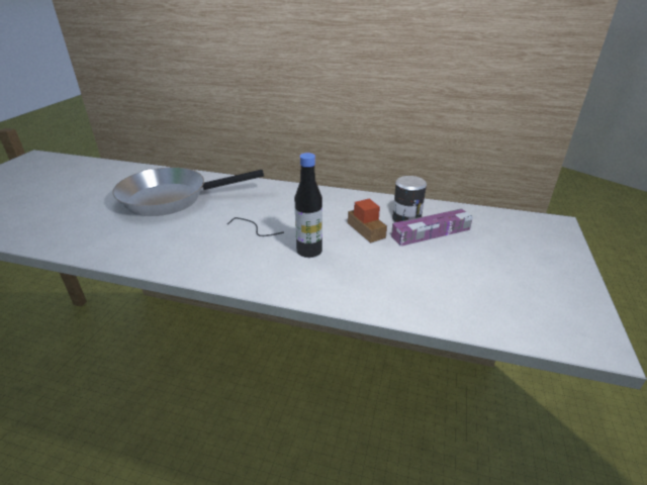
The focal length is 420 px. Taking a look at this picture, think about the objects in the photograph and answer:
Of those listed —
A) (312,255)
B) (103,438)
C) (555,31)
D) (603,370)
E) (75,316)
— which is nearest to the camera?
(603,370)

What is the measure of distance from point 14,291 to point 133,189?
160.9 centimetres

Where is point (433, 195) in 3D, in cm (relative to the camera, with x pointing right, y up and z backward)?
(39.0, 16.7, -148.6)

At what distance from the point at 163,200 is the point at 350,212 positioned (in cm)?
52.9

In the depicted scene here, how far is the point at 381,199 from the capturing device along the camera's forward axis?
1177 mm

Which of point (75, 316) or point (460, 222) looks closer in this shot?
point (460, 222)

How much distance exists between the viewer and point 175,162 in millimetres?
1714

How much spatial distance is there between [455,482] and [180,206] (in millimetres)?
1280

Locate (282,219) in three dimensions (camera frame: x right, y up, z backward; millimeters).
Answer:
(-106, 59, -1084)

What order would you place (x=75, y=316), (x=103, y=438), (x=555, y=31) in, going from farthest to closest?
1. (x=75, y=316)
2. (x=103, y=438)
3. (x=555, y=31)

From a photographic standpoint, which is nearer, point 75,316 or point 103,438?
point 103,438

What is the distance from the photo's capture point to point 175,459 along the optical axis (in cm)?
149.9

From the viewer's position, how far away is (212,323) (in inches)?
81.22

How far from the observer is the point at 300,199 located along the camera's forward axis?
86.8 cm

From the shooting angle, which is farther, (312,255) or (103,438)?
(103,438)

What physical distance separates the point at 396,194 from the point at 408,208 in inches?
1.80

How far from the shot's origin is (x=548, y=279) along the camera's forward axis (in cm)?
88.0

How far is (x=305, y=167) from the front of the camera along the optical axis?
0.84 meters

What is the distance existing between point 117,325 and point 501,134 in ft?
6.20

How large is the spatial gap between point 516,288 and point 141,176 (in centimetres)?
103.7

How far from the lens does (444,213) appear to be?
103.1 cm

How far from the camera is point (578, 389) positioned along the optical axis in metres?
1.75

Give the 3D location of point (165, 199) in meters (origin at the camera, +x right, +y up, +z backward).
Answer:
(-0.442, 0.120, -1.168)
